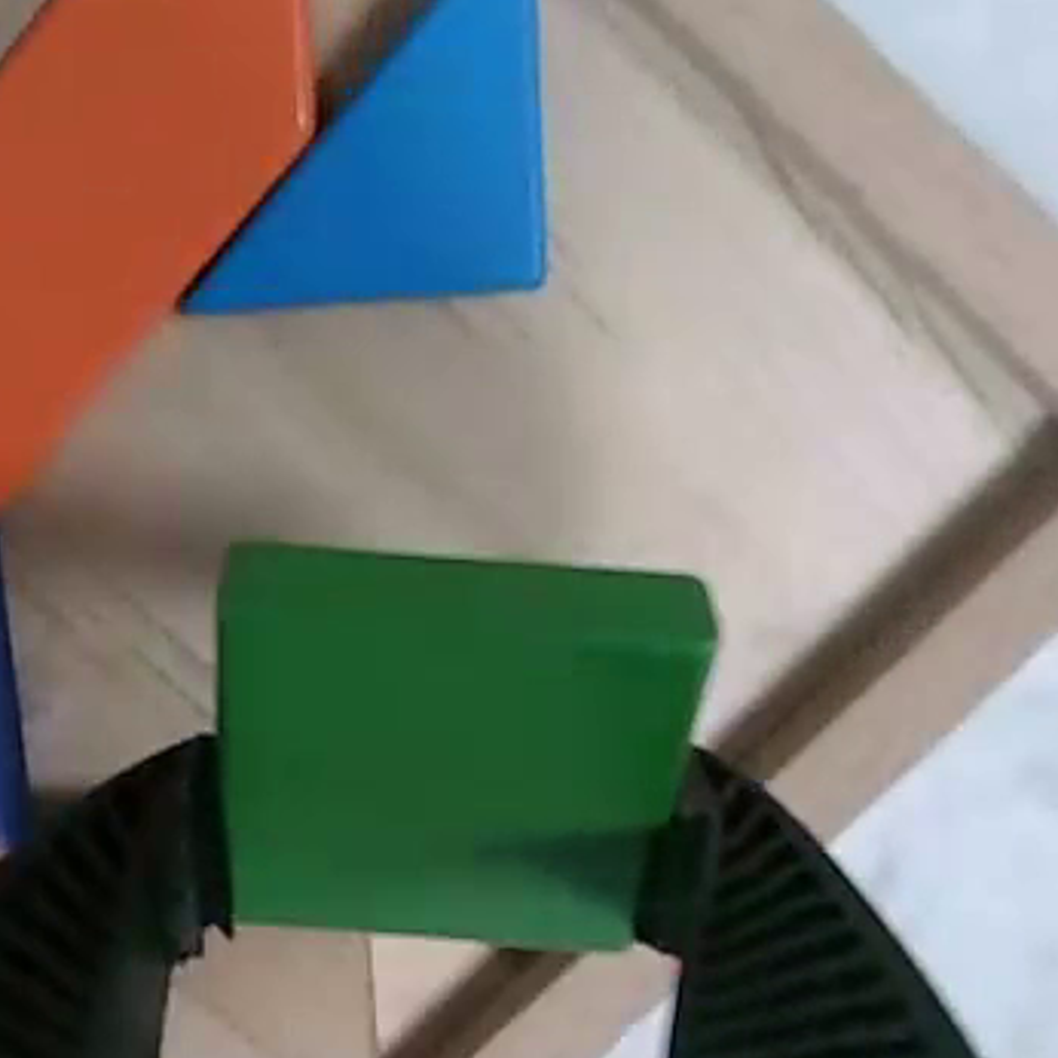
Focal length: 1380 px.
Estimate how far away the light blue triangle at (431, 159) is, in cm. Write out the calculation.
Real size ≈ 2.3 cm
Edges: (347, 94), (545, 248)
Apparent size = √((545 − 347)² + (248 − 94)²) = 251 px
Distance from the camera = focal length × real size / apparent size = 1380 × 2.3 / 251 = 12.6 cm
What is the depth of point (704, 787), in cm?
11.7
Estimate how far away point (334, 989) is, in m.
0.153
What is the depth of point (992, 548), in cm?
14.0
